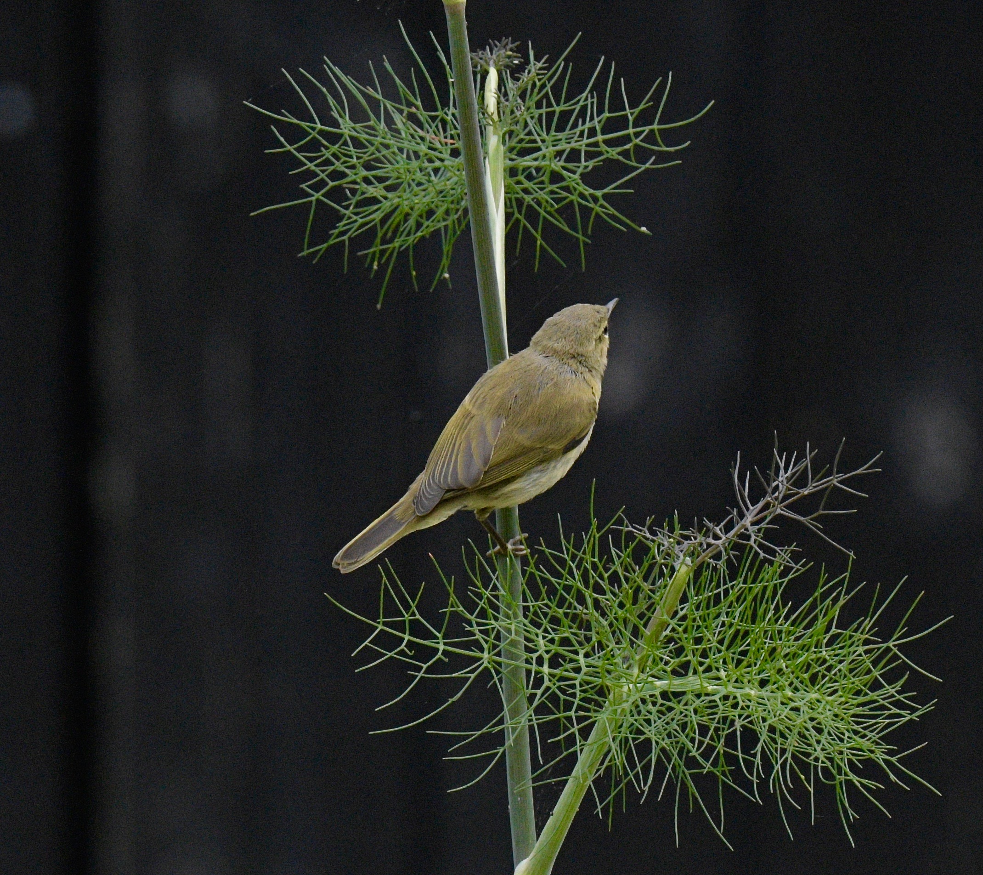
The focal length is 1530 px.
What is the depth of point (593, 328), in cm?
42.7
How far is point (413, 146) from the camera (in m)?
0.446
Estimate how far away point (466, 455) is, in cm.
39.6
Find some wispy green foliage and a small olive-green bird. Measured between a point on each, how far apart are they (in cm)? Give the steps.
Wispy green foliage: pixel (681, 661), depth ≈ 38.4 cm
Small olive-green bird: pixel (504, 434), depth ≈ 40.1 cm
Difference across the image ≈ 7.2 cm
Depth difference = 40.1 − 38.4 = 1.7 cm
Straight-line distance = √(difference across the image² + depth difference²) = √(7.2² + 1.7²) = 7.4 cm
